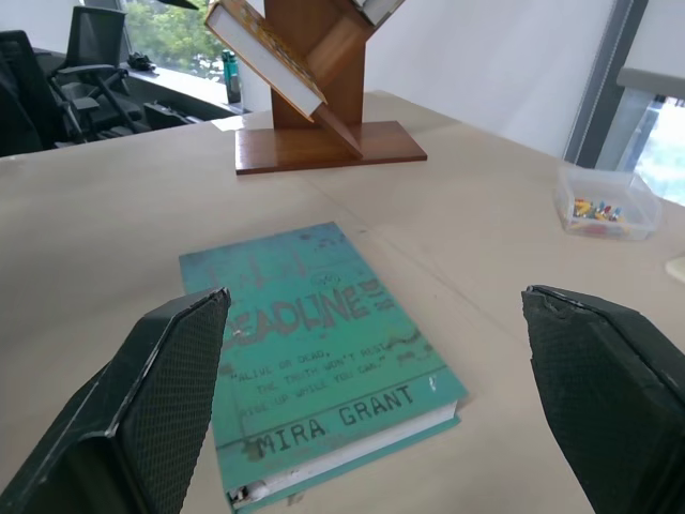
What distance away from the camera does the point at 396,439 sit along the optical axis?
0.286 meters

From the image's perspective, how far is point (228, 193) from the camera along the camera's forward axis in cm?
58.6

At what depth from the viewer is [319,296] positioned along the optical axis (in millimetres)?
373

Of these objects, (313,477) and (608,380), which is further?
(313,477)

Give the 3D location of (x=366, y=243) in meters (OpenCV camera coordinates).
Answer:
(0.034, -0.015, 0.488)

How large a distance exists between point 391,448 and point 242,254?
233 millimetres

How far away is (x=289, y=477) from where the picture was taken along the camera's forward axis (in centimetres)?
25.6

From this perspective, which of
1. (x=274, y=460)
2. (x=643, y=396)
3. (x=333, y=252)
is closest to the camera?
(x=643, y=396)

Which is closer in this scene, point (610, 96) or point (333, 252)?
point (333, 252)

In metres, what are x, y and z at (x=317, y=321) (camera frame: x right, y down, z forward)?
(-0.016, 0.053, 0.348)

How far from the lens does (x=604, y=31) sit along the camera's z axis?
75.5 cm

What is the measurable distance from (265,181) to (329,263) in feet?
0.826

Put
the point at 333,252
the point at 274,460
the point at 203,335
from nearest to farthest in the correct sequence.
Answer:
the point at 203,335
the point at 274,460
the point at 333,252

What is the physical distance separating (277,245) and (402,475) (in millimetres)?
248

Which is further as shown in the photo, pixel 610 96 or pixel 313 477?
pixel 610 96

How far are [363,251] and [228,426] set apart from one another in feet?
0.838

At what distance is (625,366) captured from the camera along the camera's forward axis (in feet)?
0.214

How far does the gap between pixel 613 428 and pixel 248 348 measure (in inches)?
11.21

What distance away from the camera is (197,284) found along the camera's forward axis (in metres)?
0.390

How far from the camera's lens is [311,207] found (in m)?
0.556

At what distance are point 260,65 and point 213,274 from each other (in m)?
0.254

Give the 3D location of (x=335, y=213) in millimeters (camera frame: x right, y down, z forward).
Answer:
(-2, -55, 543)

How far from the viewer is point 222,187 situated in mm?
598
